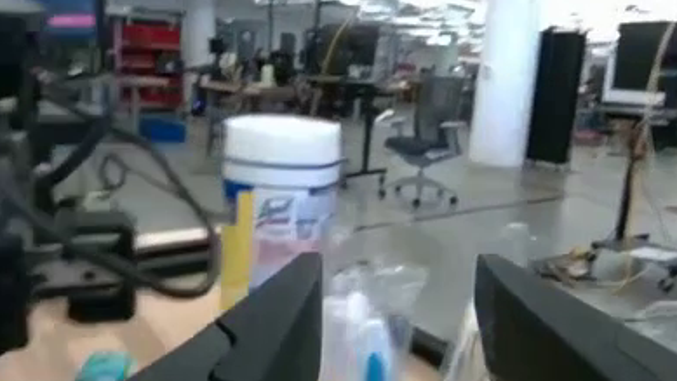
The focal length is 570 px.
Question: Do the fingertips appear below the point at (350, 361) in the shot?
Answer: no

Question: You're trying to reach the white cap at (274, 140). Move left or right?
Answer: left

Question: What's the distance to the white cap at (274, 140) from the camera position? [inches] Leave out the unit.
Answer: 19.3

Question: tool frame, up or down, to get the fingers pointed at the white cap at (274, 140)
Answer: down

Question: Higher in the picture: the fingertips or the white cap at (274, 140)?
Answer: the white cap at (274, 140)

